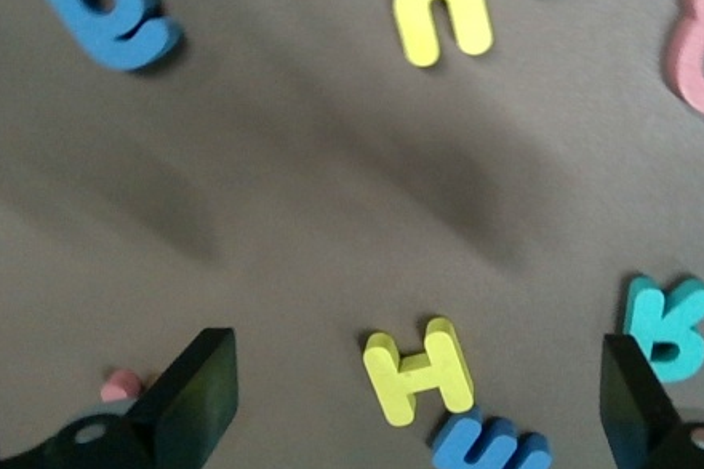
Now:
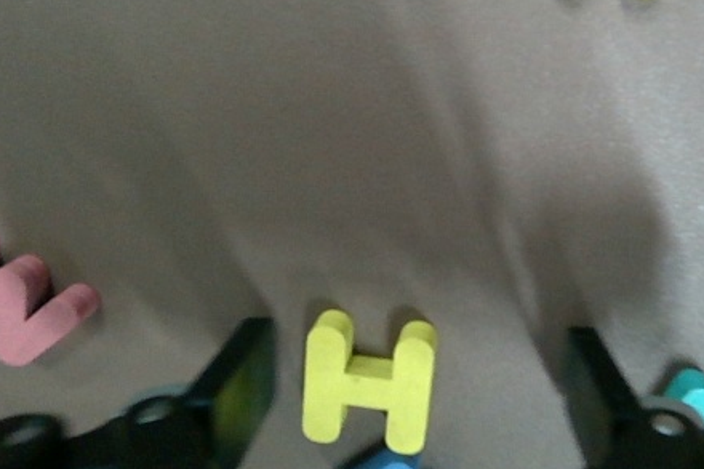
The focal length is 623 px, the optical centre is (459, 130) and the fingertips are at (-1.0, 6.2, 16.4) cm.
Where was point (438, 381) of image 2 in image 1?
[467, 353]
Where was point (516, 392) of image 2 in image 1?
[524, 339]
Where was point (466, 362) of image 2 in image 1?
[480, 333]
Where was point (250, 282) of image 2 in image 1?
[308, 335]
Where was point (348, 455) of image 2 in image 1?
[428, 427]
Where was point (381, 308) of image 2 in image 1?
[407, 319]
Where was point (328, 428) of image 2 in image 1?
[405, 413]
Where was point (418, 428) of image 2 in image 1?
[465, 390]
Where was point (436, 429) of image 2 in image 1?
[481, 387]
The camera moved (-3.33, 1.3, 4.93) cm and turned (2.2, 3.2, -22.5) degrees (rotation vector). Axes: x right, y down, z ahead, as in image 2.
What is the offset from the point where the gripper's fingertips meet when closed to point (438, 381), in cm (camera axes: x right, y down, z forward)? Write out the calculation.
Match in image 1: (467, 353)
Lens distortion: small
Corrected for the turn = (467, 353) rotated by (-2.2, -3.2, 22.5) degrees = (341, 360)
Disparity in x = 341 − 438 = -97 px
Pixels from centre = 341 − 459 = -118 px
Depth = (focal length × move right − pixels from centre × move ahead) ÷ disparity = (623 × (-3.33) − (-118) × 4.93) ÷ (-97) = (-2074.59 − (-581.74)) ÷ (-97) = -1492.85 ÷ (-97) = 15.4 cm
Right of the camera = (x − centre x) × depth ÷ focal length = (438 − 459) × 15.4 ÷ 623 = -0.5 cm
Down from the camera = (y − centre y) × depth ÷ focal length = (381 − 130) × 15.4 ÷ 623 = 6.2 cm
Offset = (right, down, depth) − fingertips = (-0.5, 6.2, 15.4) − (-1.0, 6.2, 16.4) = (0.5, 0.0, -1.0) cm
Between the fingers? yes
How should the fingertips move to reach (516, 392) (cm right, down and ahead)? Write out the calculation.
Match in image 1: (524, 339)
Lens distortion: small
Corrected for the turn = (524, 339) rotated by (-2.2, -3.2, 22.5) degrees = (400, 368)
Disparity in x = 400 − 516 = -116 px
Pixels from centre = 400 − 459 = -59 px
Depth = (focal length × move right − pixels from centre × move ahead) ÷ disparity = (623 × (-3.33) − (-59) × 4.93) ÷ (-116) = (-2074.59 − (-290.87)) ÷ (-116) = -1783.72 ÷ (-116) = 15.4 cm
Right of the camera = (x − centre x) × depth ÷ focal length = (516 − 459) × 15.4 ÷ 623 = 1.4 cm
Down from the camera = (y − centre y) × depth ÷ focal length = (392 − 130) × 15.4 ÷ 623 = 6.5 cm
Offset = (right, down, depth) − fingertips = (1.4, 6.5, 15.4) − (-1.0, 6.2, 16.4) = (2.4, 0.3, -1.0) cm
Between the fingers? maybe
